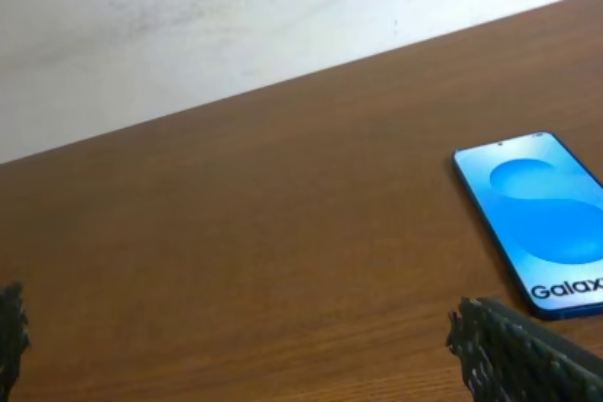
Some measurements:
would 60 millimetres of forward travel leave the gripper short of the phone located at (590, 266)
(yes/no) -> Yes.
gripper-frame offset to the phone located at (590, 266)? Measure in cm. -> Right by 18.9 centimetres / down by 9.8 centimetres / forward by 13.3 centimetres.
